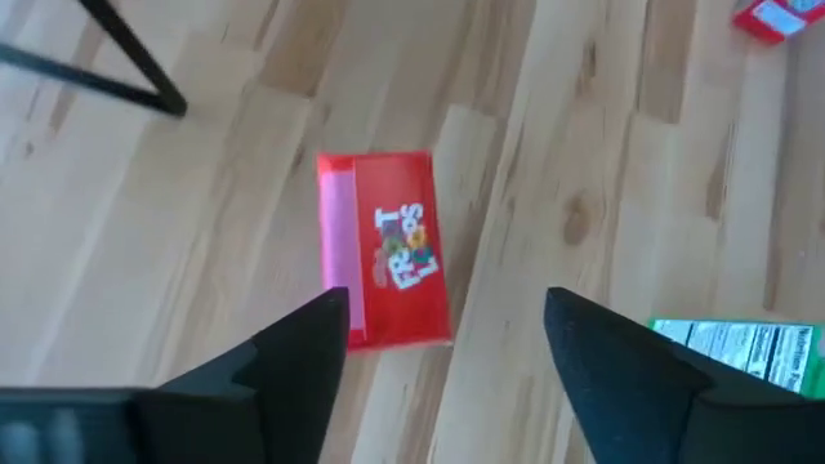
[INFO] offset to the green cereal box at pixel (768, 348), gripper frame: 16.1 cm right, 6.5 cm down, 7.4 cm forward
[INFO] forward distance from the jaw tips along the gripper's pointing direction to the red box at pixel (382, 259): 3.8 cm
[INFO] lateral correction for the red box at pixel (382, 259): 2.2 cm left
